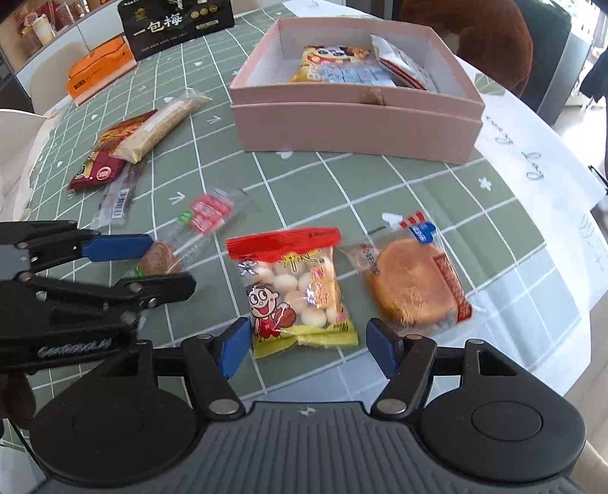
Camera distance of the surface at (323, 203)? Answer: The surface at (323, 203) sits about 205 millimetres away.
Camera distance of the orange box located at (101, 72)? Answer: The orange box located at (101, 72) sits about 358 millimetres away.
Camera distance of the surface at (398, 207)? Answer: The surface at (398, 207) sits about 199 millimetres away.
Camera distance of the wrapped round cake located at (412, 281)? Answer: The wrapped round cake located at (412, 281) sits about 153 millimetres away.
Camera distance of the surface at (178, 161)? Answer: The surface at (178, 161) sits about 242 millimetres away.
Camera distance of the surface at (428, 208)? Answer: The surface at (428, 208) sits about 198 millimetres away.
